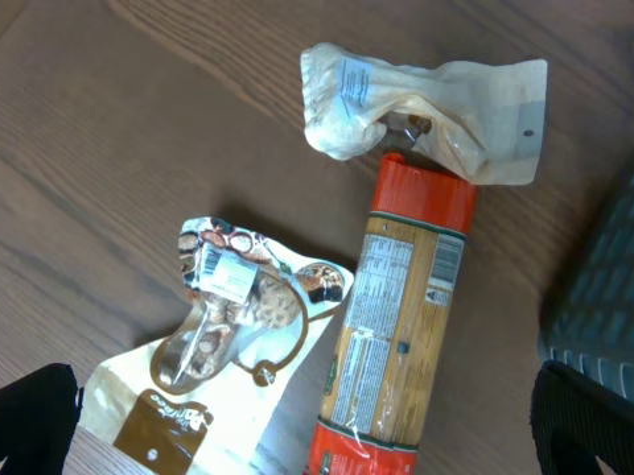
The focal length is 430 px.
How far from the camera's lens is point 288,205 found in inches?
15.96

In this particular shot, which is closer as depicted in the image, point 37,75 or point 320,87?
point 320,87

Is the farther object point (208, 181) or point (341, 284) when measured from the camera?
point (208, 181)

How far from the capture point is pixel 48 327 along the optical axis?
38.4 centimetres

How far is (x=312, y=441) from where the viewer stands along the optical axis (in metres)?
0.364

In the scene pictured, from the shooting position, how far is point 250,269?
1.152 feet

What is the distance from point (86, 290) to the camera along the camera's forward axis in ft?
1.279

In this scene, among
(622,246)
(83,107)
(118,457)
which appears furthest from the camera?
(83,107)

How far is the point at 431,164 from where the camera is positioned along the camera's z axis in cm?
39.8

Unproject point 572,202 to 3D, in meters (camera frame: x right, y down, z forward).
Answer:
(0.233, -0.032, 0.412)

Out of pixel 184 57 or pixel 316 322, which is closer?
pixel 316 322

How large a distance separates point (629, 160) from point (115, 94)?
0.496 m

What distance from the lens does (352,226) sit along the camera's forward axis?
404 millimetres

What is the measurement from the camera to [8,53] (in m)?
0.420

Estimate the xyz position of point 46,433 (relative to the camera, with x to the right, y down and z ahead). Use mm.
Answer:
(-56, 41, 84)

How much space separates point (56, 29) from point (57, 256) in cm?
24.0

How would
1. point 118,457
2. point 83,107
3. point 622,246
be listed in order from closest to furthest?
1. point 622,246
2. point 118,457
3. point 83,107

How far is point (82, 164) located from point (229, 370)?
247 millimetres

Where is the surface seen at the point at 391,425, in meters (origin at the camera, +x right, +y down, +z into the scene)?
(0.059, 0.151, 0.349)

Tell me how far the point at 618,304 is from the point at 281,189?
270 millimetres

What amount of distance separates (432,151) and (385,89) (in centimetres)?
6.9

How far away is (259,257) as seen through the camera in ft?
1.201

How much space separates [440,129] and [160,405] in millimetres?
333
